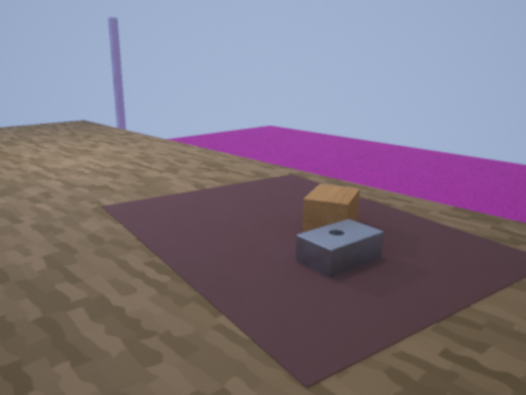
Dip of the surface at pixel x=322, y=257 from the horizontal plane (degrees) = 90 degrees
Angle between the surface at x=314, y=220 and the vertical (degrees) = 0 degrees
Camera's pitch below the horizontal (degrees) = 17 degrees
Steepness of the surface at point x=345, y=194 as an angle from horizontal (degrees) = 0 degrees
